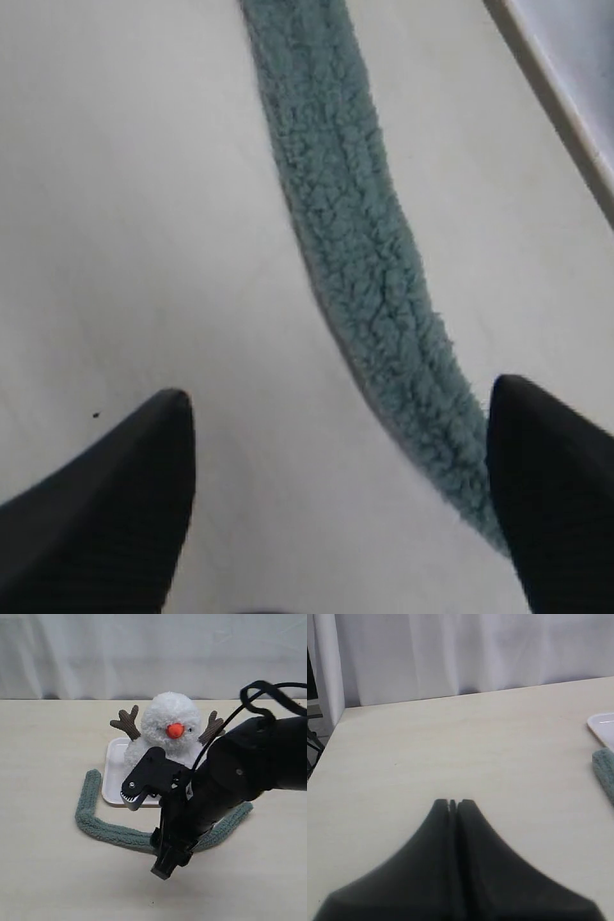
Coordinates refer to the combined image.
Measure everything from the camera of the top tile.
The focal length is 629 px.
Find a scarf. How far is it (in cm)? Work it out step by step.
Location: (350, 230)
Edges: (316, 295), (419, 260)
Apparent size = sqrt((419 - 316)^2 + (295 - 260)^2) = 109 px
Physical size: about 3.5 cm
Depth = focal length * physical size / apparent size = 629 * 3.5 / 109 = 20.2 cm
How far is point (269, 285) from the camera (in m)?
0.200
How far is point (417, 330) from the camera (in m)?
0.199
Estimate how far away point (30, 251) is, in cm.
19.3
